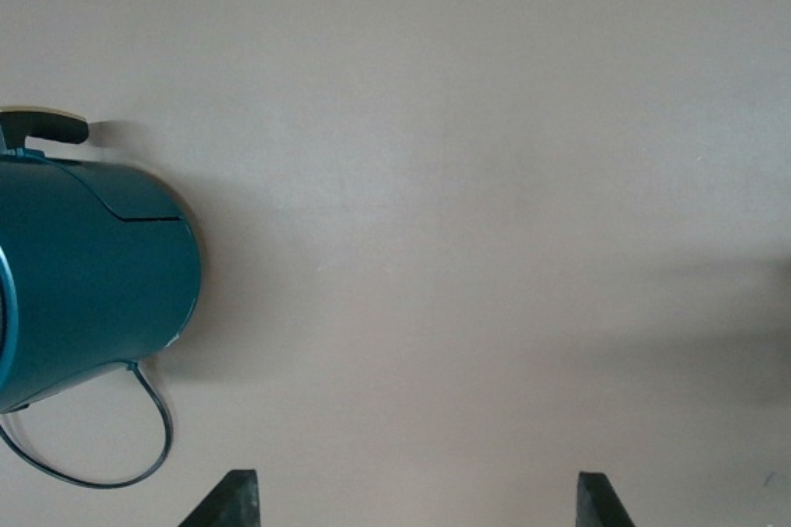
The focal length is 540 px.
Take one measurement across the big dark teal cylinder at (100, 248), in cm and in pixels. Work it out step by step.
Physical span: about 21.7 cm
Edge pixels: (100, 164), (100, 372)
Span in pixels = 372 - 164 = 208 px
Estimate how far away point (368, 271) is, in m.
0.617
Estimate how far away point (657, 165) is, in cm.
57.7
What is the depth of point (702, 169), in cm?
57.4
